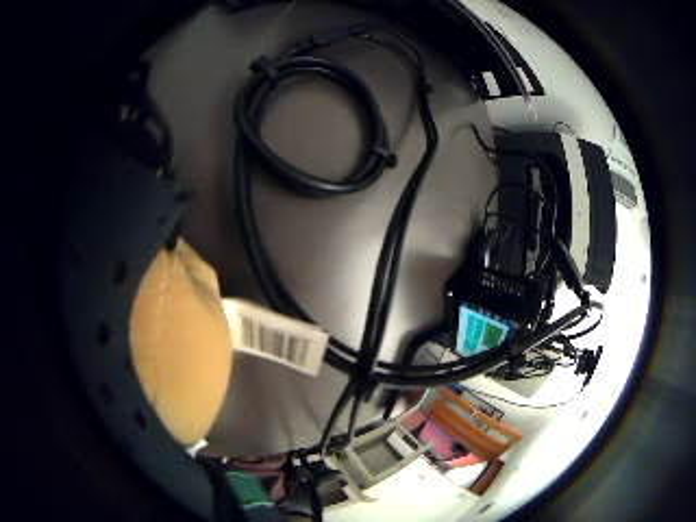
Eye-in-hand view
Could you estimate how much farther the spot at column 403, row 359 is from the camera than the spot at column 344, row 362?
9.8 cm behind.
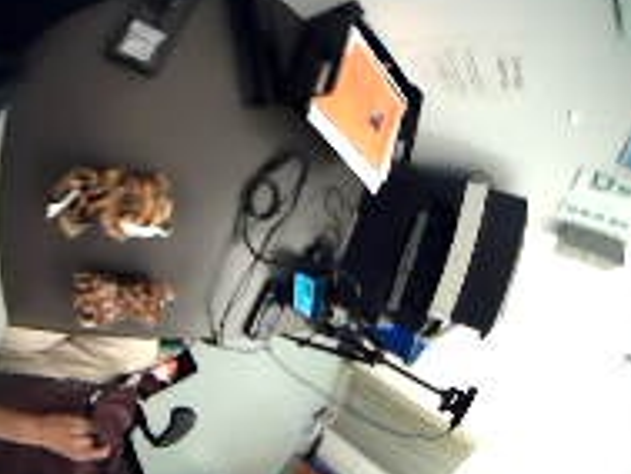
Could you estimate how much farther the spot at column 232, row 378 is from the camera than the spot at column 385, row 252?
71.5 cm behind.
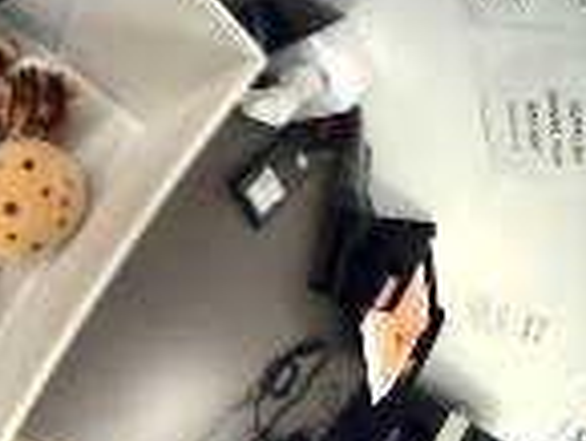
Could you estimate how much farther the spot at column 373, row 418 is from the camera than the spot at column 147, row 119?
74.0 cm behind.
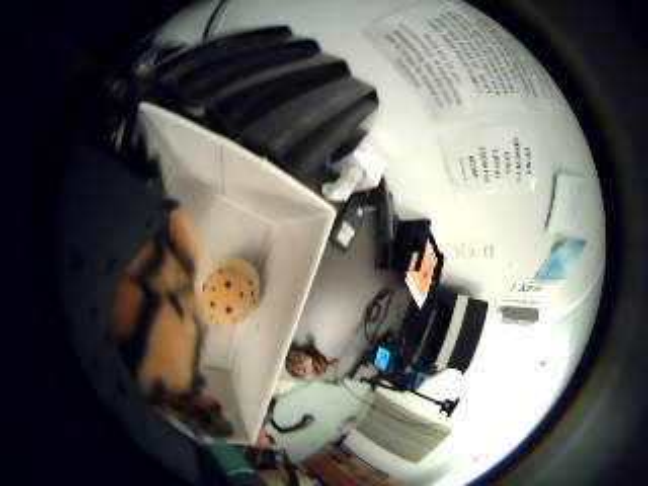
Could you estimate how much farther the spot at column 282, row 229 is from the camera than the spot at column 221, row 300?
12.1 cm behind.
